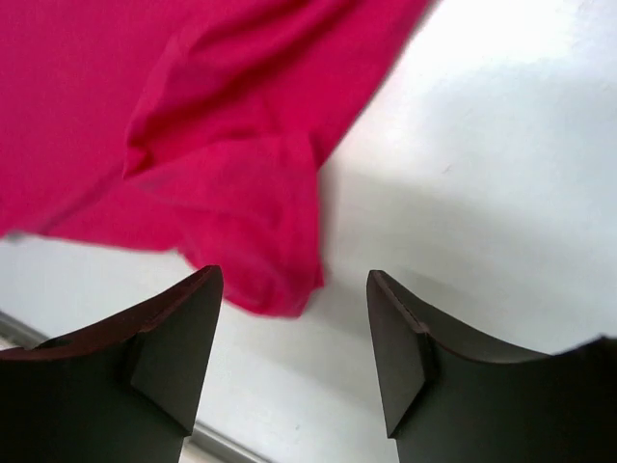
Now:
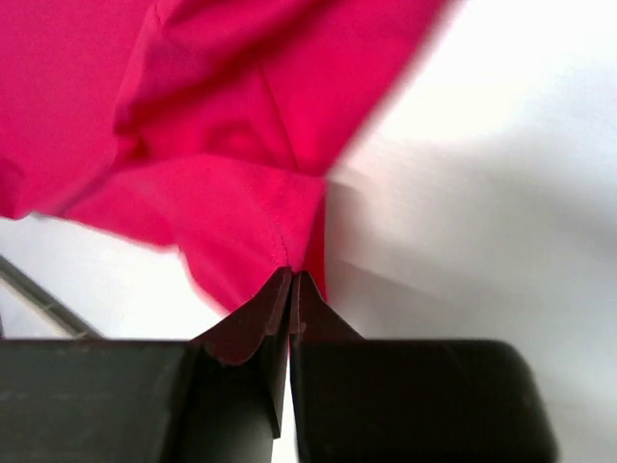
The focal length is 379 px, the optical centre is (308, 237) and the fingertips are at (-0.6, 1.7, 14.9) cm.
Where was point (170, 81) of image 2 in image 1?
[185, 96]
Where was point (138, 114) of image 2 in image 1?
[152, 127]
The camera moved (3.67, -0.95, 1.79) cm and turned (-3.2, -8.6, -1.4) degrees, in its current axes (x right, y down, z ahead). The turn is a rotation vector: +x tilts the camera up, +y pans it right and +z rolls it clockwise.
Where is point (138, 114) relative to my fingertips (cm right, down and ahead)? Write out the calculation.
Same point in image 1: (152, 127)
Lens distortion: small
Without the rotation = (152, 127) rotated by (3.2, 8.6, 1.4) degrees = (216, 107)
Shift in x = 216 - 138 = 78 px
Pixels from centre = 216 - 308 = -92 px
Depth = (focal length · move right - pixels from centre · move ahead) / shift = (379 · 3.67 - (-92) · 1.79) / 78 = (1390.93 - (-164.68)) / 78 = 1555.61 / 78 = 19.9 cm
Right of the camera ≈ -9.1 cm
Down from the camera ≈ -6.6 cm
From the fingertips = (right, down, depth) - fingertips = (-9.1, -6.6, 19.9) - (-0.6, 1.7, 14.9) = (-8.5, -8.3, 5.0) cm
Between the fingers? no
